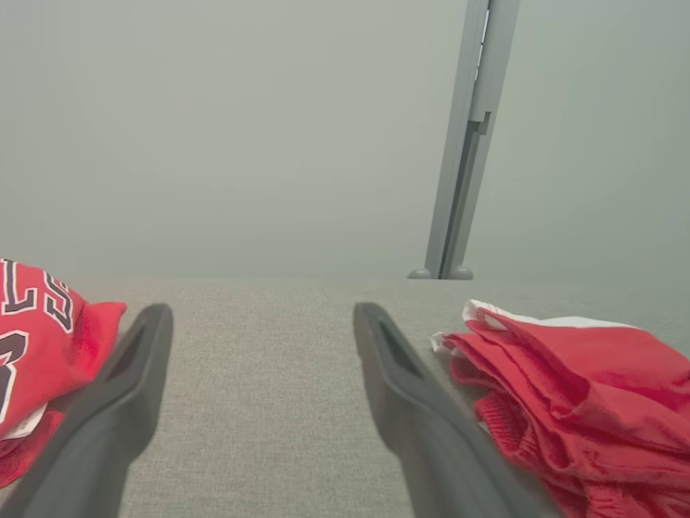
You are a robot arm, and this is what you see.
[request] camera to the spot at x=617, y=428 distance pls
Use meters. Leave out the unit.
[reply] 0.24
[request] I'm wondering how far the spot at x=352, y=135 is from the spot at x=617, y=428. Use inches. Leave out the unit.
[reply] 23
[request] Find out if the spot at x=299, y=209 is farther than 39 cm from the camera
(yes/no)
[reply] yes
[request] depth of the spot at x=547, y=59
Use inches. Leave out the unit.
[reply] 29
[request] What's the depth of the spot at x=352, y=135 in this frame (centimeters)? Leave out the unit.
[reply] 74
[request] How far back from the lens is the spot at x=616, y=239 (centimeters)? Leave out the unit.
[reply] 89
